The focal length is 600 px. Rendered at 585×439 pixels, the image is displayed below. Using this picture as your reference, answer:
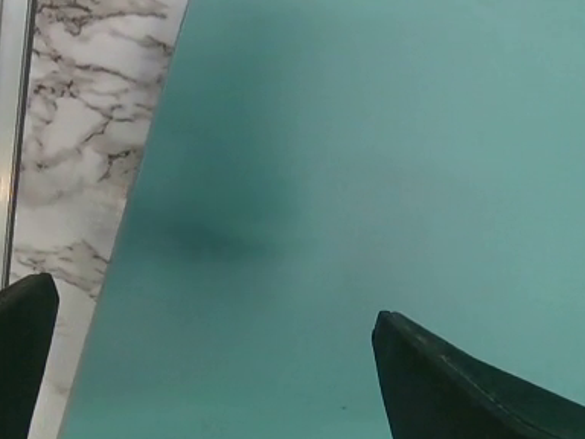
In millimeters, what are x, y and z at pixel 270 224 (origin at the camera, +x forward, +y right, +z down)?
(213, -8, 2)

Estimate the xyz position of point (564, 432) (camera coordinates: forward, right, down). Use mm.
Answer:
(75, 33, 26)

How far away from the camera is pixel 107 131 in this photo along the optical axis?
20.0 cm

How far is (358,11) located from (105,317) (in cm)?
14.0

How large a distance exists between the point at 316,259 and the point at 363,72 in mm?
67

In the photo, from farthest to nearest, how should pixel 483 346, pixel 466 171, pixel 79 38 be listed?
pixel 483 346, pixel 466 171, pixel 79 38

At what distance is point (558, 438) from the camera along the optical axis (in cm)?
7.2

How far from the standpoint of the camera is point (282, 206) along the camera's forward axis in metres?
0.211

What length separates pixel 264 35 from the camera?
19.4cm

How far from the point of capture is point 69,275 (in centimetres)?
21.4

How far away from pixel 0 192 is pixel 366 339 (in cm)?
14.5

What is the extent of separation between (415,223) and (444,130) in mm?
33

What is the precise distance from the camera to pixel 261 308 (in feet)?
0.729

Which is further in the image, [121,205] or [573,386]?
[573,386]

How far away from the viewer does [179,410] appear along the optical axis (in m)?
0.233

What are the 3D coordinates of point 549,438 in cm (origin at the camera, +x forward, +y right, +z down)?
(7.3, 3.0, 2.6)

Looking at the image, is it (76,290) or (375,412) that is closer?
(76,290)

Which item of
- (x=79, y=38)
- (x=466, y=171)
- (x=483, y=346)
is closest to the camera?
(x=79, y=38)

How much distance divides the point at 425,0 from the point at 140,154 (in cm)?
10.5

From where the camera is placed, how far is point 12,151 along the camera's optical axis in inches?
7.88

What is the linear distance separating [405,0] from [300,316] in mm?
114

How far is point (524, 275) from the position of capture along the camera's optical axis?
0.225 metres

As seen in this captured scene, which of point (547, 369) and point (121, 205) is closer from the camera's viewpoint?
point (121, 205)
